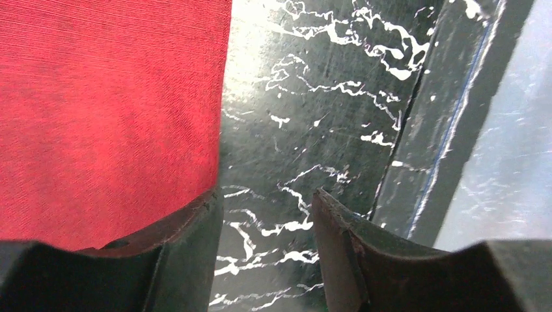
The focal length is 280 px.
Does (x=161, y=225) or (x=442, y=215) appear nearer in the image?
(x=161, y=225)

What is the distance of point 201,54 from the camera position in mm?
180

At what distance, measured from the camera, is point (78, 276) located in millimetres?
42

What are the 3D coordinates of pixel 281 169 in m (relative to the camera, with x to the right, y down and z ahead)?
(0.009, 0.010, 0.241)

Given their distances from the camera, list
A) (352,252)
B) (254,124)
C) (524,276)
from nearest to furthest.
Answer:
(524,276), (352,252), (254,124)

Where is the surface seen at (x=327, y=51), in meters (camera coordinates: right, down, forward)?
(0.046, -0.087, 0.226)

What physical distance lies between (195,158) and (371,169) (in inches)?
6.89

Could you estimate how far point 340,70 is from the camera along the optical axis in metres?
0.235

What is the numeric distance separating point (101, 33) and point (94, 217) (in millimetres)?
119

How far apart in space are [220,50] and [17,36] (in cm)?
10.9

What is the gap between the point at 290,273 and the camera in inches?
11.01

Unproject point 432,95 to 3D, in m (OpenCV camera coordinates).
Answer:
(0.165, -0.065, 0.285)

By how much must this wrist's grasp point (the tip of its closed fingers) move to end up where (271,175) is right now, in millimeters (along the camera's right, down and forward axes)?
(3, -4, 89)

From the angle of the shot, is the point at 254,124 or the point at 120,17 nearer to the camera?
the point at 120,17

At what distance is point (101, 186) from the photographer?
0.615 feet

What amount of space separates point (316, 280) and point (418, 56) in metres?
0.246

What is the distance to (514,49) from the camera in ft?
1.029

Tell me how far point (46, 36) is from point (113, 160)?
0.079 meters

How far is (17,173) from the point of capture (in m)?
0.169

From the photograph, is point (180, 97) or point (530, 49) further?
point (530, 49)

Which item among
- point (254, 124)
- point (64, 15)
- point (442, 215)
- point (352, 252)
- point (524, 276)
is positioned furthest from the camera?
point (442, 215)

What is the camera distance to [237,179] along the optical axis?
0.746ft

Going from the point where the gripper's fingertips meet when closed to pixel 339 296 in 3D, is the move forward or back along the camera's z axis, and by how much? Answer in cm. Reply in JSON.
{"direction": "back", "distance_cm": 6.1}

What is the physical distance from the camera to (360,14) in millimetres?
227

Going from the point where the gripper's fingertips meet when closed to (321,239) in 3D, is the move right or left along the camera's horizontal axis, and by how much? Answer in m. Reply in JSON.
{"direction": "right", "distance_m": 0.023}

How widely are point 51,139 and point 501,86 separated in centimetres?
43.8

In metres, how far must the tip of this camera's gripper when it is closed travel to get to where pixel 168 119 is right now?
0.086
